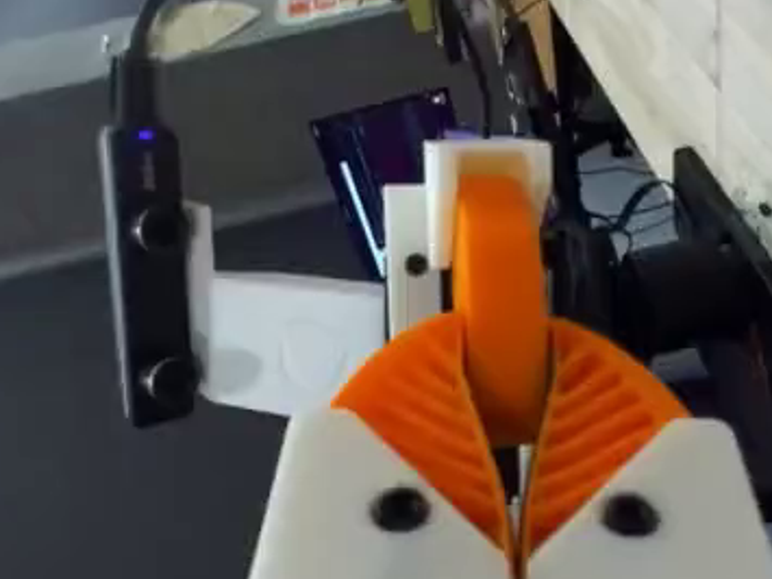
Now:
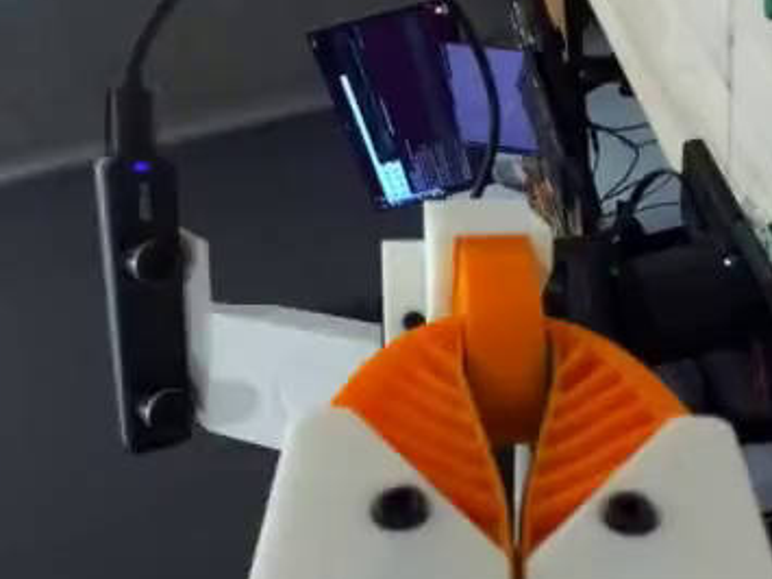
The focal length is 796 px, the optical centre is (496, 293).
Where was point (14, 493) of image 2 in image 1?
out of view
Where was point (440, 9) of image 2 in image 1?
[438, 99]
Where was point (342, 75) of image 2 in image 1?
[343, 161]
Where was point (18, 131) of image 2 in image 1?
[22, 226]
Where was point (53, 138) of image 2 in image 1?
[56, 233]
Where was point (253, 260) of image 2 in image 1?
hidden
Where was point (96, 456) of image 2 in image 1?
[81, 550]
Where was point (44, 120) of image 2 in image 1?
[49, 216]
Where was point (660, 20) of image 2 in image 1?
[647, 43]
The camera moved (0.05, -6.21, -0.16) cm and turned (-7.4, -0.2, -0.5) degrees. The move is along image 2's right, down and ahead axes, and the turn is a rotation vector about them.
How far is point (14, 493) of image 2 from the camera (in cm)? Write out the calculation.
Same point in image 1: out of view, so can't triangulate
Depth ~ 253.0 cm
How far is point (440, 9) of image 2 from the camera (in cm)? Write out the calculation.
Same point in image 1: (438, 99)
Lens distortion: small
With the camera's turn undone = (438, 99) rotated by (7.4, 0.2, 0.5) degrees = (441, -15)
Parallax in y = -15 - 9 = -24 px
Pixels from centre = -15 - 293 = -308 px
Depth = (focal length * move down - pixels from centre * move ahead) / parallax = (796 * (-6.21) - (-308) * (-0.16)) / (-24) = (-4943.16 - 49.28) / (-24) = -4992.44 / (-24) = 208.0 cm
